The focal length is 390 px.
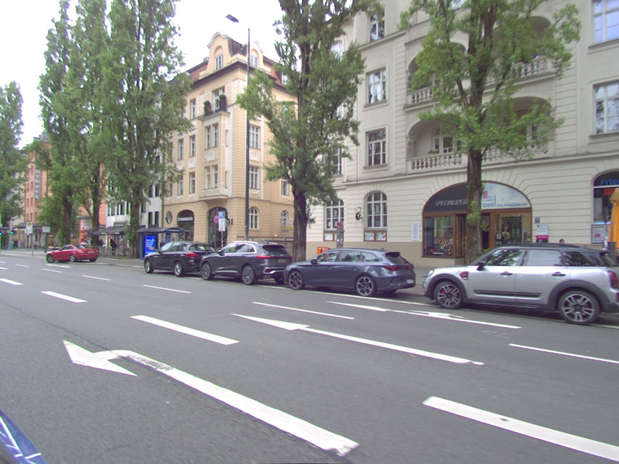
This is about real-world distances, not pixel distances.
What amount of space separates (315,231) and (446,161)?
11475mm

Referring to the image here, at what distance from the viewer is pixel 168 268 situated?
1858 centimetres

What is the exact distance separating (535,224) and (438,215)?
4869 mm

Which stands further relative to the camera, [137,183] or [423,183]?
[137,183]

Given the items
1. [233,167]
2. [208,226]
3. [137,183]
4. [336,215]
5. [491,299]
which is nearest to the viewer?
[491,299]

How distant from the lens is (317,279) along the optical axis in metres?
12.5

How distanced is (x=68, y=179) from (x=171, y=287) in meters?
31.2

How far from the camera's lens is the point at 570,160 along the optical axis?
58.8 ft

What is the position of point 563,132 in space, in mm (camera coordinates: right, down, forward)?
(11910, -4544, 18130)

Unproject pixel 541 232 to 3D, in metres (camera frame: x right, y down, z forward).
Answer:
(11.18, 0.02, 18.68)

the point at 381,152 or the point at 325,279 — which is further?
the point at 381,152

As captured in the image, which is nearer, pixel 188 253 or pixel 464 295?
pixel 464 295

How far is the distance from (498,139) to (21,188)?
302 ft

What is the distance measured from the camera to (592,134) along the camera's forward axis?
1746cm

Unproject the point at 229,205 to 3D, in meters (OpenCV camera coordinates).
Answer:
(-7.70, -2.52, 36.98)

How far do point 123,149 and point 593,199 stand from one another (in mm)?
34413

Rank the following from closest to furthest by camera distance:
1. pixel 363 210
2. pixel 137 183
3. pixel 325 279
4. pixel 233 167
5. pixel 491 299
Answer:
pixel 491 299
pixel 325 279
pixel 363 210
pixel 137 183
pixel 233 167

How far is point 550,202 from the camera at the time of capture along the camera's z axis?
18.5 m

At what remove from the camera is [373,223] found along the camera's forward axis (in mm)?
25189

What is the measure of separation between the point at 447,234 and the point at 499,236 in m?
2.95

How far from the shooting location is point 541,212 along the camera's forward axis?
1870 centimetres

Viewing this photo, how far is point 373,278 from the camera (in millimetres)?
11350

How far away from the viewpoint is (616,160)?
55.4 feet
